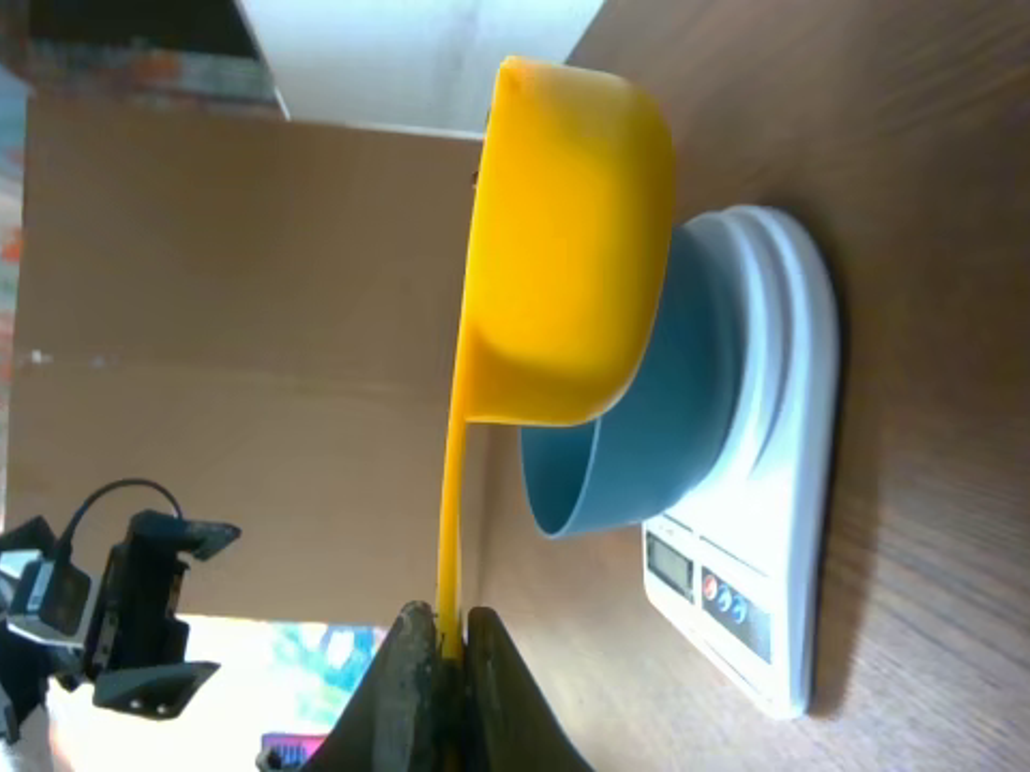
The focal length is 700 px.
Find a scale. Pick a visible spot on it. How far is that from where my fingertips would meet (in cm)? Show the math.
Where the fingertips would meet: pixel (458, 640), depth ≈ 9.5 cm
Scale: pixel (730, 545), depth ≈ 31.8 cm
Ahead = object depth - fingertip depth = 31.8 - 9.5 = 22.3 cm
Right of the fingertips ≈ 12.4 cm
Down from the fingertips ≈ 3.9 cm
Total distance = √(ahead² + right² + down²) = √(22.3² + 12.4² + 3.9²) = 25.8 cm
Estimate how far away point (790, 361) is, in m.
0.280
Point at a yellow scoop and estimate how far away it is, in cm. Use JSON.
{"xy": [578, 161], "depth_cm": 10.5}
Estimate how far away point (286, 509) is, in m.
1.126
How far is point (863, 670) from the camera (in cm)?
26.0
